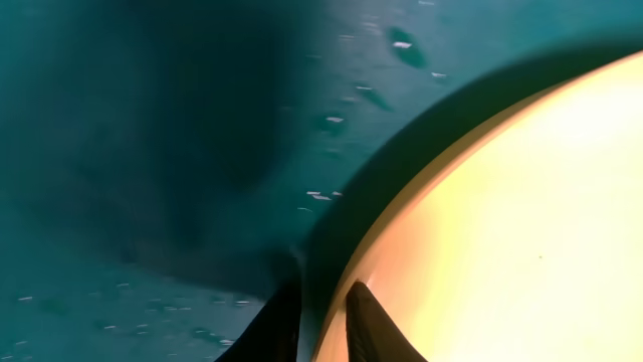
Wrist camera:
Which sits further from the lens, the tray floor near (151, 151) or the plate near (522, 231)?
[A] the plate
[B] the tray floor
A
For this image, determine the depth of pixel (317, 65).
[A] 0.08 m
[B] 0.16 m
[C] 0.34 m
A
Give me the range from the camera to pixel (75, 113).
[A] 0.07 m
[B] 0.02 m
[C] 0.05 m
[D] 0.03 m
A
camera to pixel (130, 324) distance pls
[A] 0.06 m
[B] 0.15 m
[C] 0.09 m
C
Pixel (267, 297) vs pixel (159, 54): is the first one nearer the camera?
[A] Yes
[B] No
B
depth of pixel (206, 151)
[A] 0.03 m
[B] 0.08 m
[C] 0.05 m
[D] 0.02 m
B
